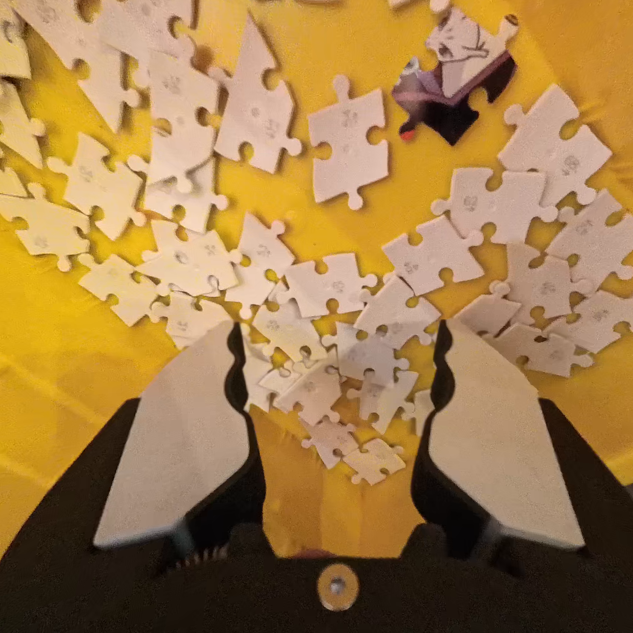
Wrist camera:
The spot at <61, 60> sits 13.3 centimeters from the camera.
The range from the camera to the spot at <553, 524> is 5.4 centimeters.
Comparing how far the spot at <391, 63> and the spot at <394, 296> are from the camera, the nearer is the spot at <391, 63>.
From where the picture was taken, the spot at <522, 346> is about 14.4 centimeters away.
From the spot at <92, 92> to the spot at <394, 296> it is 13.0 centimeters.
The spot at <92, 92> sits 13.3 centimeters from the camera.
